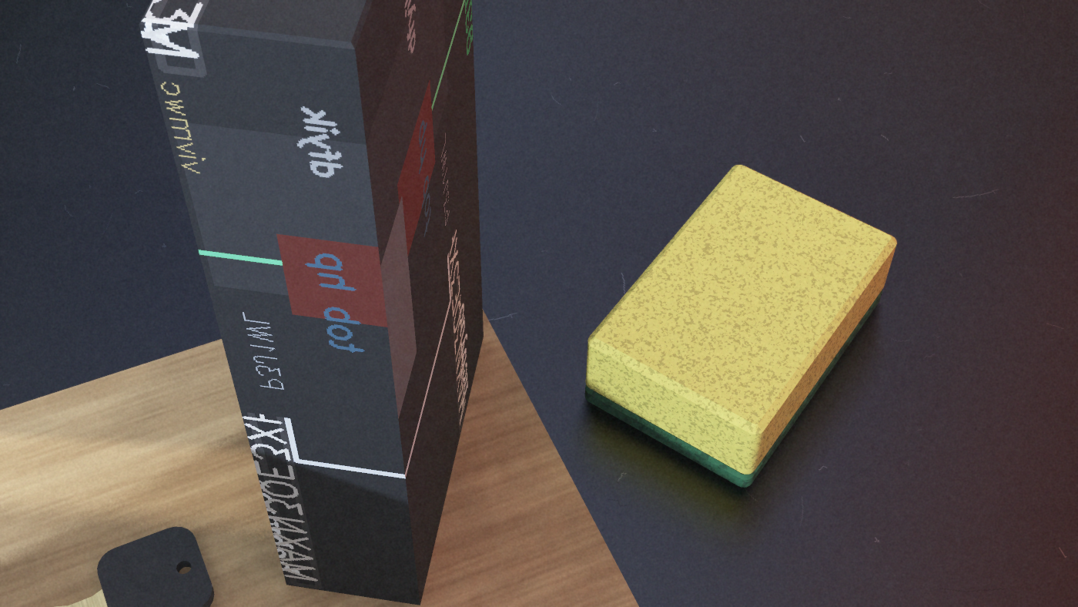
In the actual world, the sponge at column 738, row 323 is how far from the spot at column 397, row 511?

About 0.119 m.

how far away is the sponge at column 738, row 323 from the camera in this shot

About 0.421 m.

Where along the depth axis is the spot at column 761, row 472, counting from the camera?

About 0.425 m.

Is the box at column 336, row 259 less than 0.2 m away from where the picture was taken? (Y/N)

N.

From the camera's point of view, is the spot at column 510, row 371 more than 0.8 m away? (Y/N)

N.

